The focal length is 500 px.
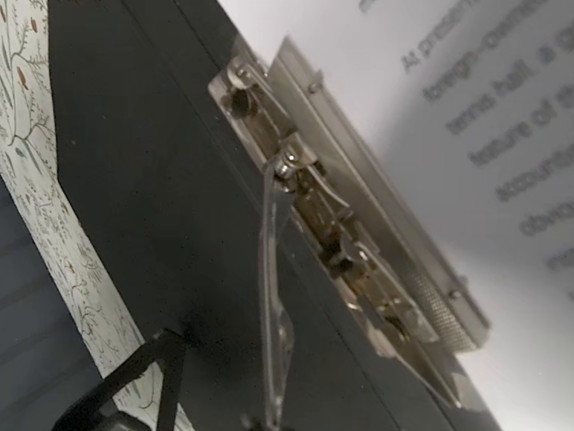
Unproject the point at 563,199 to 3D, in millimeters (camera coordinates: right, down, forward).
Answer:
(43, -3, 79)

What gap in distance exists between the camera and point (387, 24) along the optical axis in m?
0.088

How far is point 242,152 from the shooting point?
0.477ft

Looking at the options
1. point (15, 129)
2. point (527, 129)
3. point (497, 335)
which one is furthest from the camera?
point (15, 129)

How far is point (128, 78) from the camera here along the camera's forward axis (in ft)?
0.609

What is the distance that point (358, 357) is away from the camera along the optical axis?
0.144 m

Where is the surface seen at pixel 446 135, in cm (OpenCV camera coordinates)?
(2.8, -1.4, 8.9)

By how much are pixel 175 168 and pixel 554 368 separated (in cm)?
13.5

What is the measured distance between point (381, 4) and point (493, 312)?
0.192 feet

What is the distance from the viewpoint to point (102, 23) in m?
0.183

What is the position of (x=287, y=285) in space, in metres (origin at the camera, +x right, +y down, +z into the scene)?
(0.000, 0.019, 0.155)

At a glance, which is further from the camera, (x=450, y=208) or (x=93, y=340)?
(x=93, y=340)

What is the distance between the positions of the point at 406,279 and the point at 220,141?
0.228 feet

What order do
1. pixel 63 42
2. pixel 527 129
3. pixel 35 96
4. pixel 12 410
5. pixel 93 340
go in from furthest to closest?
pixel 12 410, pixel 93 340, pixel 35 96, pixel 63 42, pixel 527 129

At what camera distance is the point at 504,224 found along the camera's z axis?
8.9cm

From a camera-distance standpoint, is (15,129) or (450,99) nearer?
(450,99)

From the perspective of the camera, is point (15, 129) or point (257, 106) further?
point (15, 129)

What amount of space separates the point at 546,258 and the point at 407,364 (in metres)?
0.050

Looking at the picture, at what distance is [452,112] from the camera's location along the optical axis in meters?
0.087

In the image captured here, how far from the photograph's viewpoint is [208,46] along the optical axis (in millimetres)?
135

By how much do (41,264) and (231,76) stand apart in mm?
623

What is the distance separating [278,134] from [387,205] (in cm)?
3.2

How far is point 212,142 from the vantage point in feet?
0.514
